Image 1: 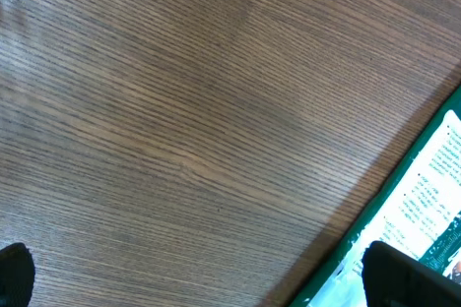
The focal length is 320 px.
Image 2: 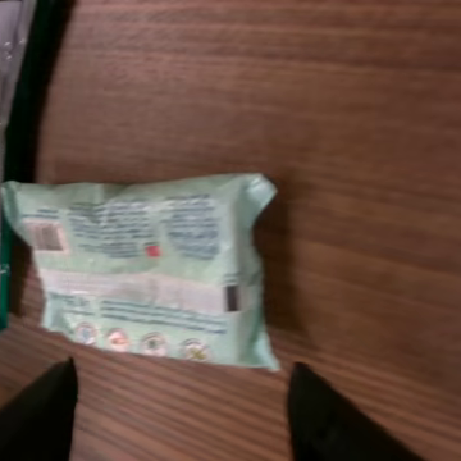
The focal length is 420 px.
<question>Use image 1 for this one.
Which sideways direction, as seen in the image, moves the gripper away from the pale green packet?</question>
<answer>left</answer>
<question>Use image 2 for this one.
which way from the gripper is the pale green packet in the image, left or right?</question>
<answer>left</answer>
